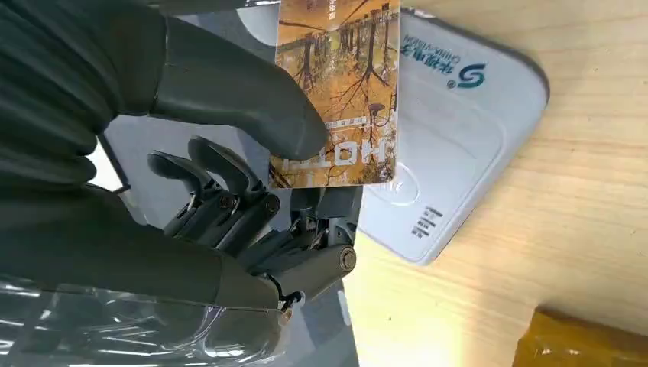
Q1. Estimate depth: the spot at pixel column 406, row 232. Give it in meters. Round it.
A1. 0.19 meters.

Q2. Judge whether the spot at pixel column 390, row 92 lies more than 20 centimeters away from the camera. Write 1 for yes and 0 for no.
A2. 0

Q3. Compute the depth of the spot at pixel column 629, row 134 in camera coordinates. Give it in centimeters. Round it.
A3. Its depth is about 13 centimeters.

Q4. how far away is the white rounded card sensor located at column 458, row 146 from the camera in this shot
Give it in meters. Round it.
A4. Roughly 0.15 meters from the viewpoint.

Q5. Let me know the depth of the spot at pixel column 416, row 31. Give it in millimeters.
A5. It's roughly 138 millimeters from the lens.

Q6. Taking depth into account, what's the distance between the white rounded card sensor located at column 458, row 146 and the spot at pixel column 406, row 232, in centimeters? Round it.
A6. ~6 centimeters

